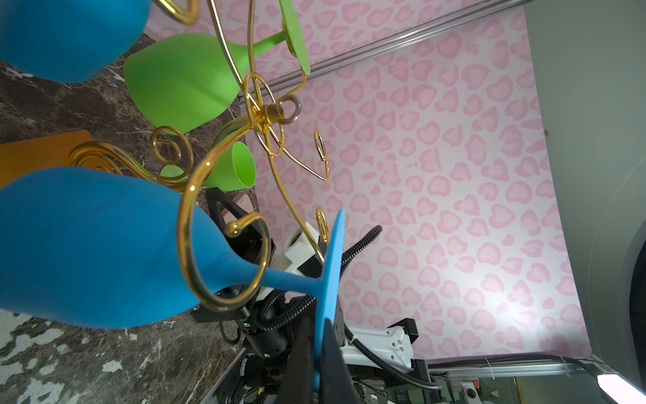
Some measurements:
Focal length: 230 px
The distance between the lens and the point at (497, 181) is 28 inches.
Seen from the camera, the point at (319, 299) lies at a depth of 3 inches.
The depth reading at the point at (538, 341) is 28 inches.
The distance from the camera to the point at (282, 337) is 11 inches.
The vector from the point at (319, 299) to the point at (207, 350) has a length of 20 inches.
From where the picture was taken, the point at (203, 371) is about 18 inches away.
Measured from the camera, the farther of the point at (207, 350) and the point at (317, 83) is the point at (317, 83).
